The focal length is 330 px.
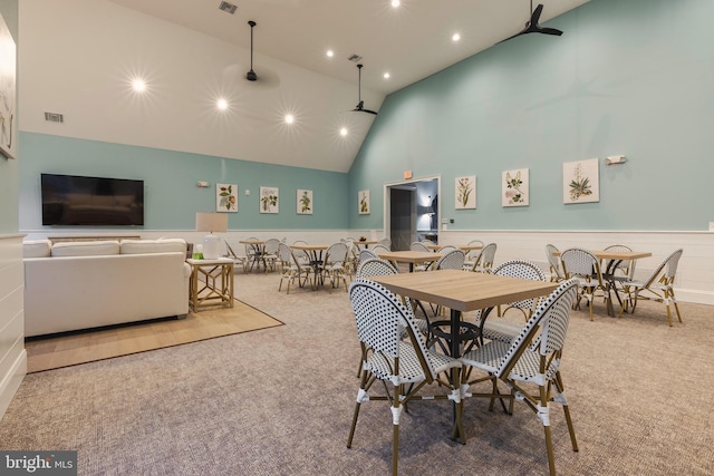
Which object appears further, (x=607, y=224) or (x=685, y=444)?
(x=607, y=224)

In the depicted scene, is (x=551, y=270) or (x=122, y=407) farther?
(x=551, y=270)

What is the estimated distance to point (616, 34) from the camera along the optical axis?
5254 millimetres

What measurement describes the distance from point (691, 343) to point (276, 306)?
4573mm

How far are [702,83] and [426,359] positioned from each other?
6087mm

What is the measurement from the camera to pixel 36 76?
19.4 ft

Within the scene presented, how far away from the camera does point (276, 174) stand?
9.75 metres

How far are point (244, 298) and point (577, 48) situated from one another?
23.0 ft

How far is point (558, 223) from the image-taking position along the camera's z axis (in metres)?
5.93

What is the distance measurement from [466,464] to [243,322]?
2.93 meters

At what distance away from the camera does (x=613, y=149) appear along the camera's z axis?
5289mm

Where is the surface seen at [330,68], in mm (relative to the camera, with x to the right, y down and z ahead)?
(-626, -4050, 7848)

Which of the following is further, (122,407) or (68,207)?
(68,207)

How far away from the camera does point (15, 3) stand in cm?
242

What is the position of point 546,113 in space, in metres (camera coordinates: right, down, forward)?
(3.50, -2.31, 6.08)

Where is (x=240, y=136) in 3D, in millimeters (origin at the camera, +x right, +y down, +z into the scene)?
(-3052, -2658, 8602)

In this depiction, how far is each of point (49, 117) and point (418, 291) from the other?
27.5ft

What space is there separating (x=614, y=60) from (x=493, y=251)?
141 inches

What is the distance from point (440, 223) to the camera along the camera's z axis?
26.0 ft

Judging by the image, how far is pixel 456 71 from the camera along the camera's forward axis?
7.57m

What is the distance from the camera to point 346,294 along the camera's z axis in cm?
542

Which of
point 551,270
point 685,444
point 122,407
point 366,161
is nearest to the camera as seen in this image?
point 685,444

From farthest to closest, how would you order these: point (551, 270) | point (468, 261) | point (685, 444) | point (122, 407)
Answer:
point (468, 261) → point (551, 270) → point (122, 407) → point (685, 444)
